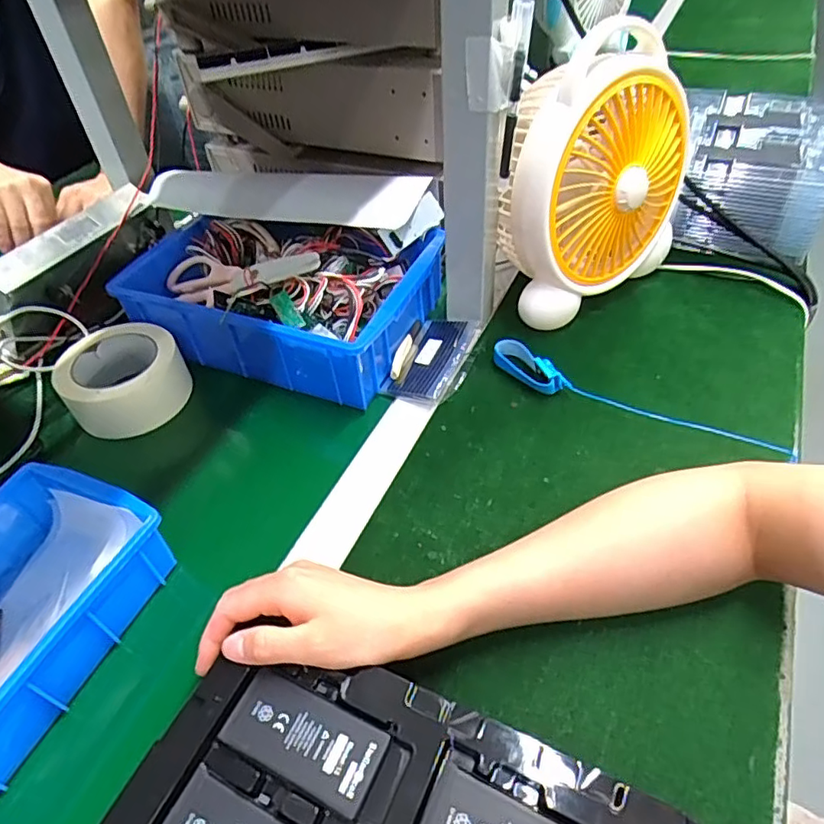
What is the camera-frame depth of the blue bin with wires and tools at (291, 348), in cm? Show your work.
Edges: (106, 287), (439, 299)
Physical size parallel to the image plane ~ 34.6 cm
Size in the image = sqrt((439 - 106)**2 + (299 - 287)**2) = 333 px
Focal length ~ 580 px
Distance = focal length * physical size / size in the image = 580 * 34.6 / 333 = 60.3 cm
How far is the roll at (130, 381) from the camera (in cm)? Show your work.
Edges: (67, 410), (181, 353)
Physical size parallel to the image plane ~ 12.3 cm
Size in the image = sqrt((181 - 67)**2 + (410 - 353)**2) = 127 px
Distance = focal length * physical size / size in the image = 580 * 12.3 / 127 = 56.2 cm
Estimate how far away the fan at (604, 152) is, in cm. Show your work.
Edges: (620, 13), (557, 328)
Physical size parallel to the image plane ~ 31.7 cm
Size in the image = sqrt((620 - 557)**2 + (328 - 13)**2) = 321 px
Distance = focal length * physical size / size in the image = 580 * 31.7 / 321 = 57.3 cm
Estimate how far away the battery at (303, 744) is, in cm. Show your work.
Edges: (236, 705), (372, 781)
Physical size parallel to the image plane ~ 8.6 cm
Size in the image = sqrt((372 - 236)**2 + (781 - 705)**2) = 156 px
Distance = focal length * physical size / size in the image = 580 * 8.6 / 156 = 32.0 cm
